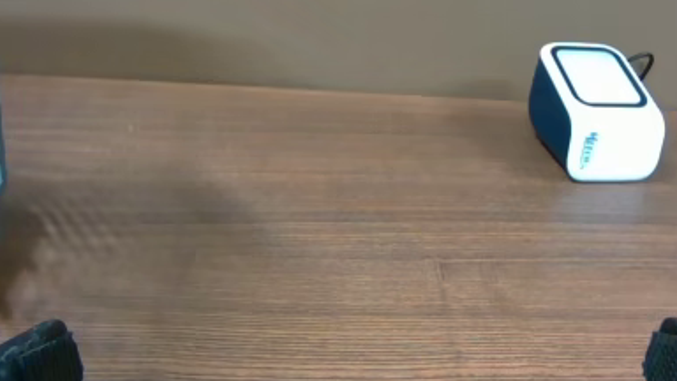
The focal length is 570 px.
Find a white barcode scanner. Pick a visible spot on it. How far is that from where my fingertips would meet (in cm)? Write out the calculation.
Where the fingertips would meet: at (359, 350), depth ≈ 9.5 cm
White barcode scanner: at (595, 112), depth ≈ 48.0 cm
Ahead = object depth - fingertip depth = 48.0 - 9.5 = 38.5 cm
Right of the fingertips ≈ 19.3 cm
Down from the fingertips ≈ -6.4 cm
Total distance = sqrt(ahead^2 + right^2 + down^2) = sqrt(38.5^2 + 19.3^2 + (-6.4)^2) = 43.5 cm
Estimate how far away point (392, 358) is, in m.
0.314
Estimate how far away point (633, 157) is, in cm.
49.0
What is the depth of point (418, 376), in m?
0.306
